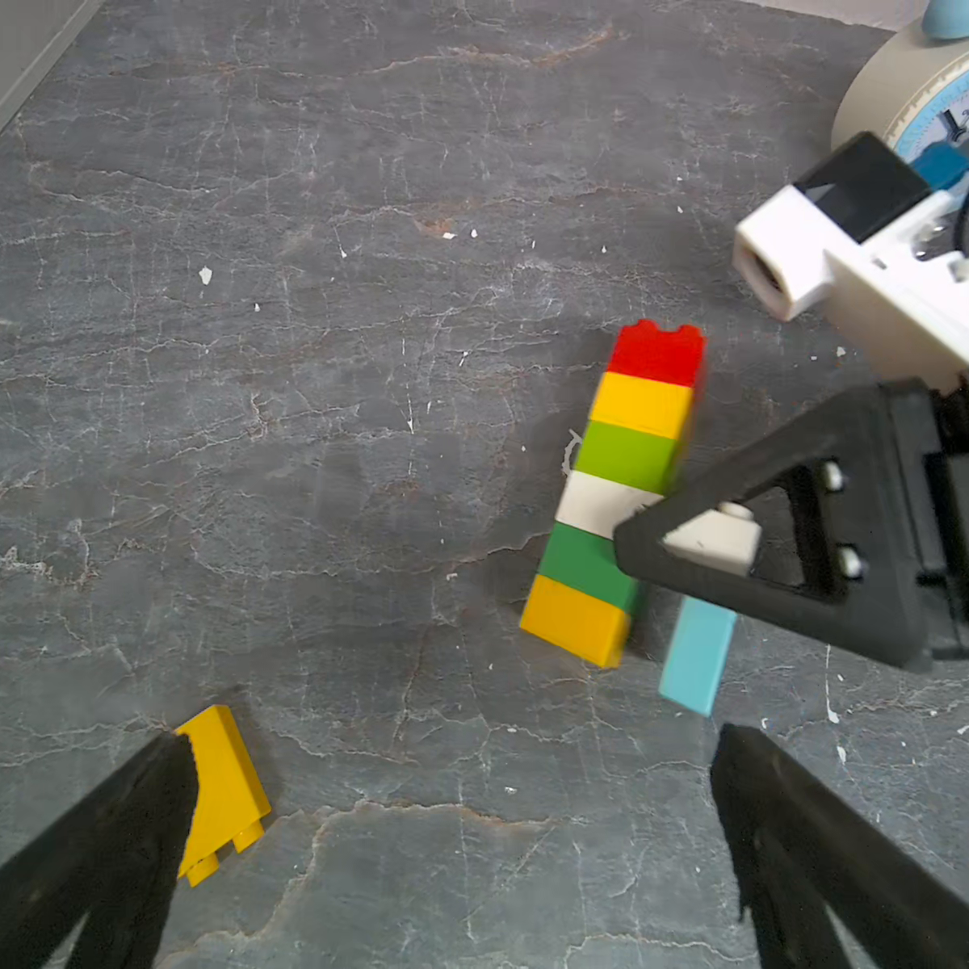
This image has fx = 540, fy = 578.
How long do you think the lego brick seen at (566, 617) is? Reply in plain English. At full length, the lego brick seen at (566, 617) measures close to 3.6 cm.
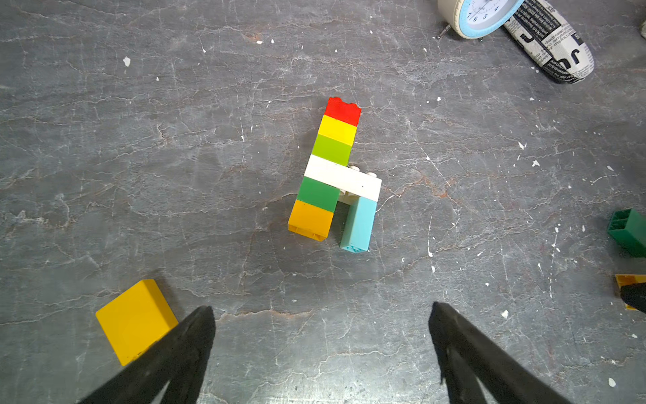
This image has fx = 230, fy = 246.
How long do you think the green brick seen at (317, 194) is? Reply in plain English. At full length, the green brick seen at (317, 194) measures close to 3.1 cm.
